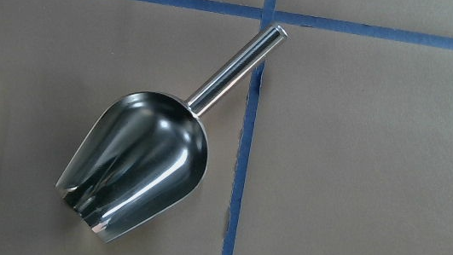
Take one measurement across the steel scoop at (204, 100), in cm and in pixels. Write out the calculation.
Actual span ≈ 23.4 cm
Edge pixels: (78, 212), (284, 31)
Span in pixels = √((284 - 78)² + (212 - 31)²) = 274 px
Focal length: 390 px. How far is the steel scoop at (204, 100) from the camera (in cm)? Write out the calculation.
Distance from the camera = focal length × actual span / span in pixels = 390 × 23.4 / 274 = 33.3 cm
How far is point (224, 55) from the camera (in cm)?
36.0
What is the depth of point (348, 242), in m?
0.361
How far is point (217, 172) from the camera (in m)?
0.364
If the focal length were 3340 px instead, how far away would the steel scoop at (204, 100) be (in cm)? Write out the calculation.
Distance from the camera = focal length × actual span / span in pixels = 3340 × 23.4 / 274 = 285.2 cm
